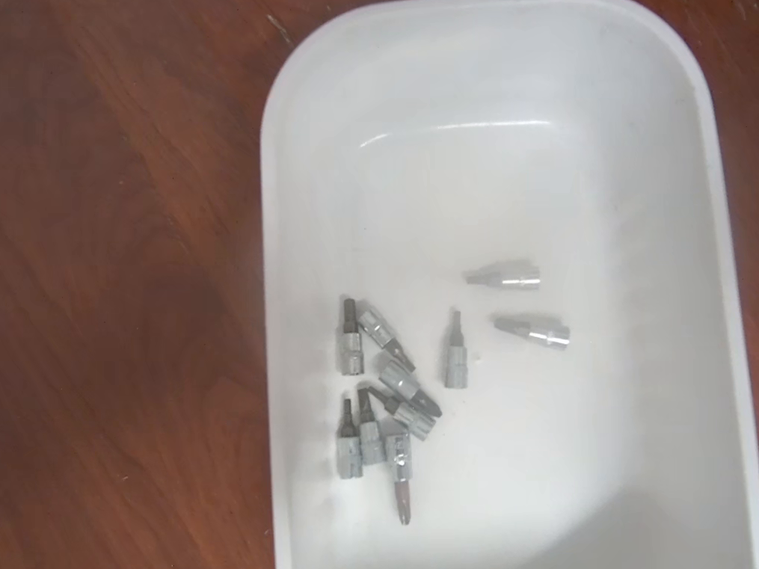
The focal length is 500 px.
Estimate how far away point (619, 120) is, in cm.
24.4
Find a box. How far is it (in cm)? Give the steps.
Pixel: (729, 348)
Edges: (268, 384), (745, 351)
Size in pixels = √((745 − 268)² + (384 − 351)²) = 478 px
Physical size ≈ 18.3 cm
Depth = focal length × physical size ÷ size in pixels = 500 × 18.3 ÷ 478 = 19.1 cm
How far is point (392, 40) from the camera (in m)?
0.22
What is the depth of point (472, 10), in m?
0.21
